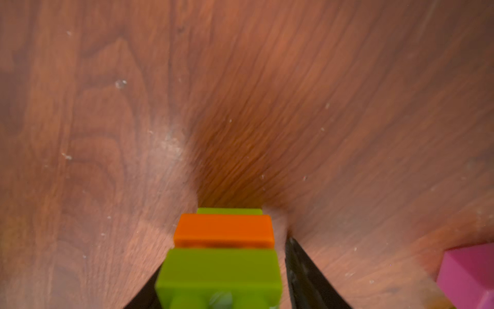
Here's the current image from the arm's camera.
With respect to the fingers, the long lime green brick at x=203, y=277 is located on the left.
